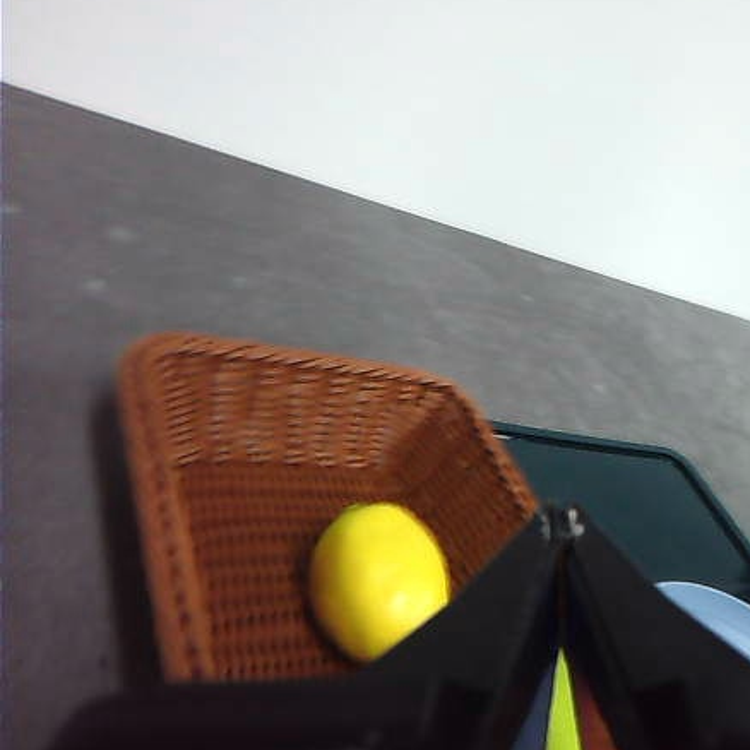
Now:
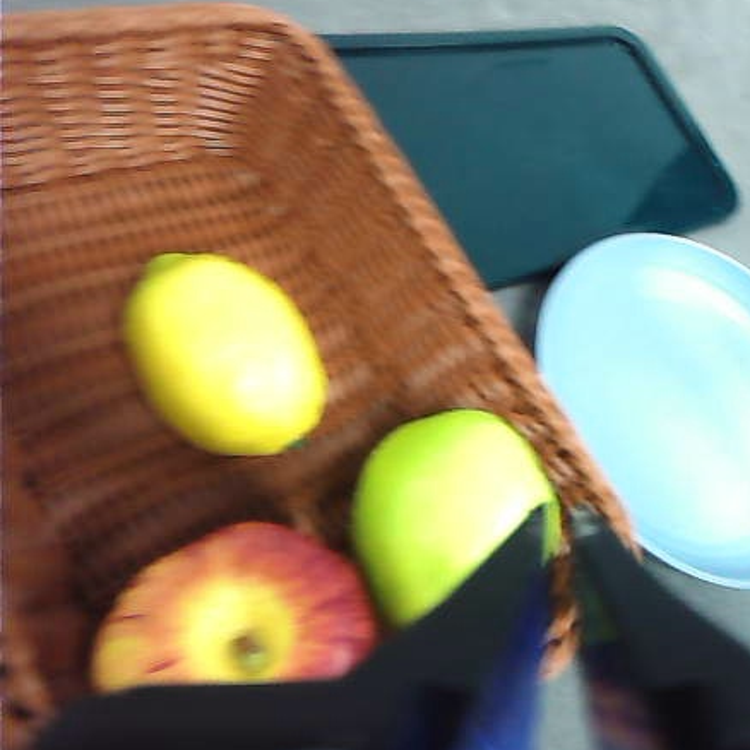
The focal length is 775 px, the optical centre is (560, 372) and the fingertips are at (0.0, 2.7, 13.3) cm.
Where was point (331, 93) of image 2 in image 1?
[479, 431]
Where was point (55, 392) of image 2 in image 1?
[246, 599]
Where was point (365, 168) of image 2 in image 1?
[496, 480]
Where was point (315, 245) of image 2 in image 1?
[443, 538]
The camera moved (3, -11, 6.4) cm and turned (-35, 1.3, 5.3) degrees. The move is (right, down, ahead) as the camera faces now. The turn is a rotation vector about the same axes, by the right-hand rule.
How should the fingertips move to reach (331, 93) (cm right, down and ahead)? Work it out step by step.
Match in image 1: (479, 431)
Lens distortion: small
With the camera's turn undone = (479, 431) rotated by (35, -1.3, -5.3) degrees = (428, -77)
Parallax in y = -77 - 93 = -170 px
Pixels from centre = -77 - 372 = -449 px
Depth = (focal length * move down - pixels from centre * move ahead) / parallax = (775 * (-11) - (-449) * 6.4) / (-170) = (-8525 - (-2873.6)) / (-170) = -5651.4 / (-170) = 33.2 cm
Right of the camera = (x - centre x) * depth / focal length = (331 - 560) * 33.2 / 775 = -9.8 cm
Down from the camera = (y - centre y) * depth / focal length = (93 - 372) * 33.2 / 775 = -12.0 cm
From the fingertips = (right, down, depth) - fingertips = (-9.8, -12.0, 33.2) - (0.0, 2.7, 13.3) = (-9.8, -14.7, 19.9) cm
Is that point where the fingertips would close? no
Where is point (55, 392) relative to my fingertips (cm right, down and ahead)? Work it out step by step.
Match in image 1: (246, 599)
Lens distortion: small
With the camera's turn undone = (246, 599) rotated by (35, -1.3, -5.3) degrees = (224, 141)
Parallax in y = 141 - 392 = -251 px
Pixels from centre = 141 - 372 = -231 px
Depth = (focal length * move down - pixels from centre * move ahead) / parallax = (775 * (-11) - (-231) * 6.4) / (-251) = (-8525 - (-1478.4)) / (-251) = -7046.6 / (-251) = 28.1 cm
Right of the camera = (x - centre x) * depth / focal length = (55 - 560) * 28.1 / 775 = -18.3 cm
Down from the camera = (y - centre y) * depth / focal length = (392 - 372) * 28.1 / 775 = 0.7 cm
From the fingertips = (right, down, depth) - fingertips = (-18.3, 0.7, 28.1) - (0.0, 2.7, 13.3) = (-18.3, -2.0, 14.8) cm
Is that point where the fingertips would close? no
